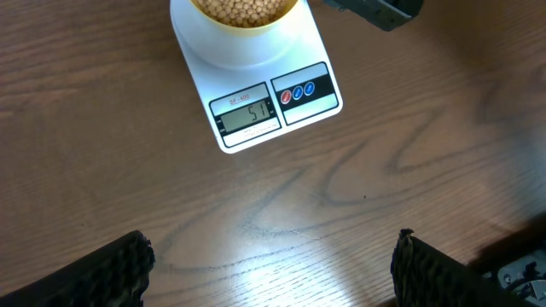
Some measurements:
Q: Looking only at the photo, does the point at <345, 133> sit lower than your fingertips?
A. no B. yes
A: A
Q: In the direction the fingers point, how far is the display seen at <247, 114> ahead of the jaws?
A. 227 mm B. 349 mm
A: A
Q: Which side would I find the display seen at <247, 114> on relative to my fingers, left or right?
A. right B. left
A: B
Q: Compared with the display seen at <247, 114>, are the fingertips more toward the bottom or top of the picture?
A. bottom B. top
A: A
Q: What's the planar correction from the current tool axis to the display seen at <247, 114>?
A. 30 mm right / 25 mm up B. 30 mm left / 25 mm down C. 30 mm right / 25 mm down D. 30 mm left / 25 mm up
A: B
